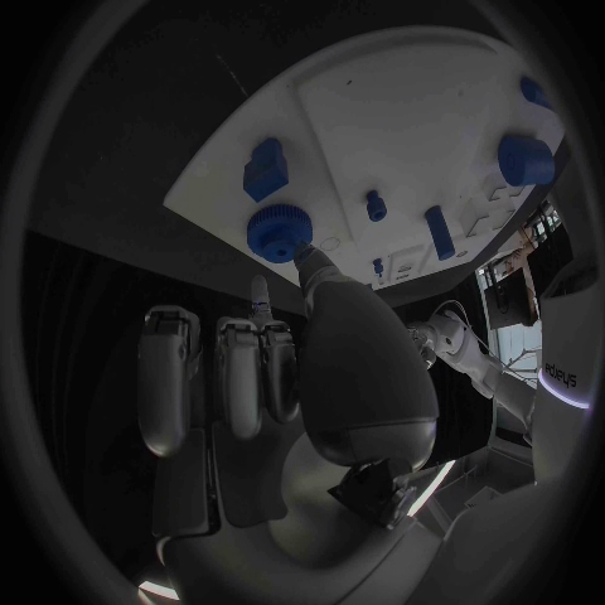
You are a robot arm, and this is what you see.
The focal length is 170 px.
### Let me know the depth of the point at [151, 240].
0.131 m or so.

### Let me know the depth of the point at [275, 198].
0.119 m or so.

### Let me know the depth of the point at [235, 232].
0.146 m or so.

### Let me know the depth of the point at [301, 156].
0.091 m or so.

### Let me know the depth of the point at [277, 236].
0.130 m or so.

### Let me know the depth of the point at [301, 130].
0.076 m or so.

